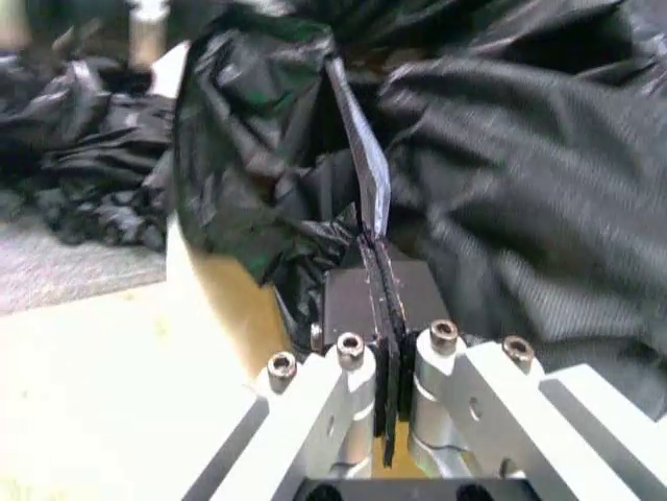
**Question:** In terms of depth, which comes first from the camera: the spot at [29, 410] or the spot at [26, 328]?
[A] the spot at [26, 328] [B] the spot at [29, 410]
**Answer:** B

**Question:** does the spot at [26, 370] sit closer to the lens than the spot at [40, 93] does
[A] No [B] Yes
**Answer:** B

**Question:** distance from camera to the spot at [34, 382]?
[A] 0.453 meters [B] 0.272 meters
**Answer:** A

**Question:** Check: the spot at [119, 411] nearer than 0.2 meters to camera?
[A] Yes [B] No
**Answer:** B

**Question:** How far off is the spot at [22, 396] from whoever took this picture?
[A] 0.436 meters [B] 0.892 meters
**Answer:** A

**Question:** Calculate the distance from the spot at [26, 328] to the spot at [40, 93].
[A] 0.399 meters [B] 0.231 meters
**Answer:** A

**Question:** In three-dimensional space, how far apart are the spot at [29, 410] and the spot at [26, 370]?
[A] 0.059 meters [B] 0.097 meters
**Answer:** A

